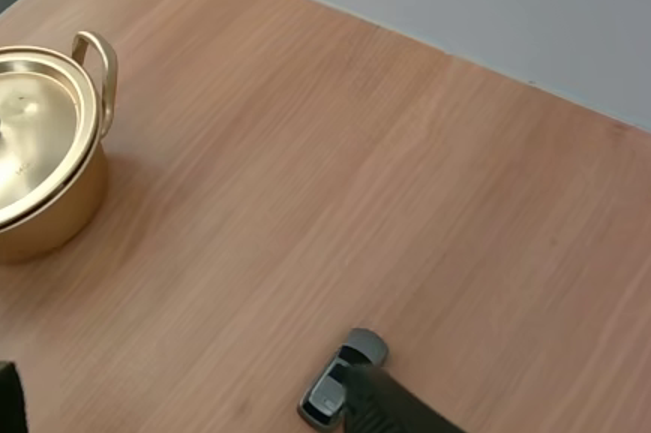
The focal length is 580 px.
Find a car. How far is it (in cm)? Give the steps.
Location: (363, 349)
Endpoints: (310, 425), (376, 334)
Apparent size = sqrt((376 - 310)^2 + (425 - 334)^2) = 112 px
Real size ≈ 6.7 cm
Distance from the camera = focal length * real size / apparent size = 580 * 6.7 / 112 = 34.7 cm
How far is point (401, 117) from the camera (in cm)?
45.1
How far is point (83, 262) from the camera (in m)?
0.426
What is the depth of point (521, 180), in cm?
40.7
